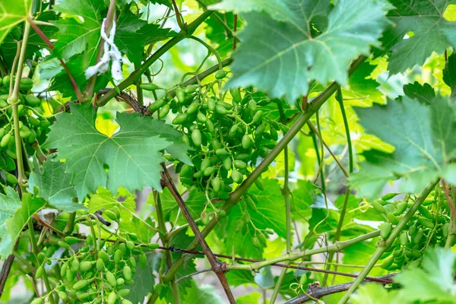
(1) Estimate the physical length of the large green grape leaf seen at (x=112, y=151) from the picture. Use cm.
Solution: 12.4
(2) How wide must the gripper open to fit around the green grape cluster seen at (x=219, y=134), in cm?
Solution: 10.7
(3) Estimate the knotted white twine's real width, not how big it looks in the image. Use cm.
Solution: 3.0
